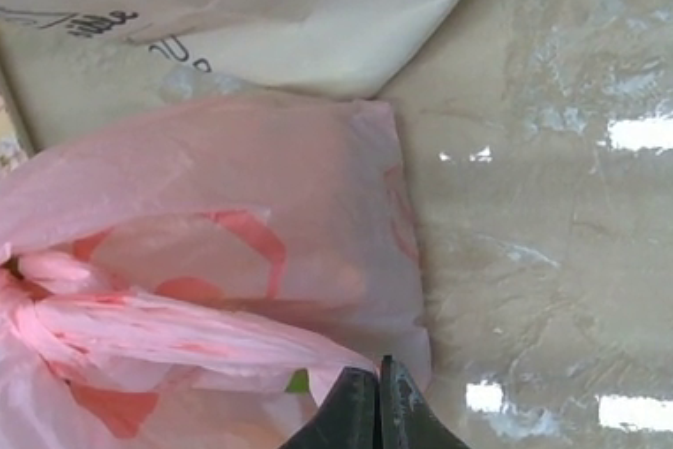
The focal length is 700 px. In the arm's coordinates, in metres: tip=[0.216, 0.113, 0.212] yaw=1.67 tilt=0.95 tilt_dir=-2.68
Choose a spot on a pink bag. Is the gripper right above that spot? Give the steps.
Pink bag: pixel (119, 319)
Where the gripper would land: (575, 320)
Offset right in the picture ≈ -0.095 m
Offset up in the picture ≈ 0.007 m
Picture right, in the arm's axes = (cos(yaw), sin(yaw)) = (cos(1.67), sin(1.67)) = (-0.099, 0.995)
Picture up, in the arm's axes = (-sin(yaw), cos(yaw)) = (-0.995, -0.099)
Move = offset right × picture right + offset up × picture up = -0.095 × (-0.099, 0.995) + 0.007 × (-0.995, -0.099) = (0.002, -0.095) m
Target = tip + move = (0.216, 0.113) + (0.002, -0.095) = (0.218, 0.018) m
Distance to move = √(0.002² + (-0.095)²) = 0.095 m
Lined up (within 0.02 m)? 0.095 ≥ 0.02, so no
